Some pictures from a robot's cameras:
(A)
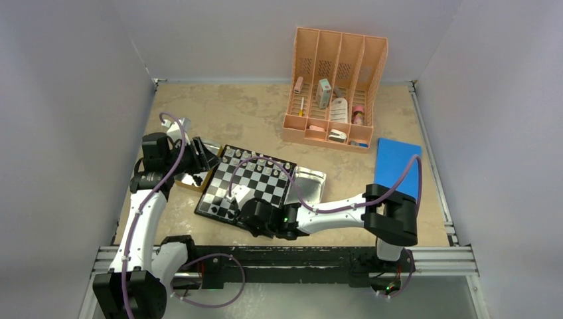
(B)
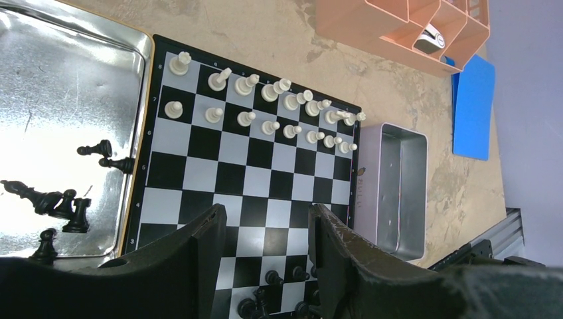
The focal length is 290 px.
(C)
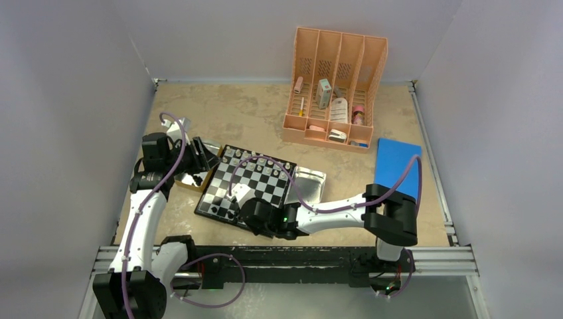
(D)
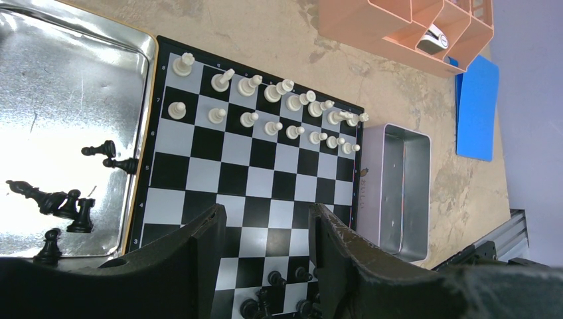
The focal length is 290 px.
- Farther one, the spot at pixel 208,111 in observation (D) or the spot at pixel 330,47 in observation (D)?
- the spot at pixel 330,47 in observation (D)
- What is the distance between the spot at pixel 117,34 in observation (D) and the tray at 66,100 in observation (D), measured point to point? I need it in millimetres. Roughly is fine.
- roughly 69 mm
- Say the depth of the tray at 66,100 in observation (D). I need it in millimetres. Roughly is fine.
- roughly 235 mm
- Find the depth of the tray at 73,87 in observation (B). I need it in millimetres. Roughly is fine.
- roughly 237 mm
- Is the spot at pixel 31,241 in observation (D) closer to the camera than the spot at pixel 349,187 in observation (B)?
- yes
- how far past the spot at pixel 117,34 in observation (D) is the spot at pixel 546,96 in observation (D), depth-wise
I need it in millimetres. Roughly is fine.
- roughly 419 mm
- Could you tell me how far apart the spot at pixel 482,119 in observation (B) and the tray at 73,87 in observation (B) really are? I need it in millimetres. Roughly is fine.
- roughly 742 mm
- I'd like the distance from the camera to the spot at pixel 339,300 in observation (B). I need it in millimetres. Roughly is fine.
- roughly 80 mm
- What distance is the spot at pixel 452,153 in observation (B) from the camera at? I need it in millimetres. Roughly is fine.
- roughly 579 mm
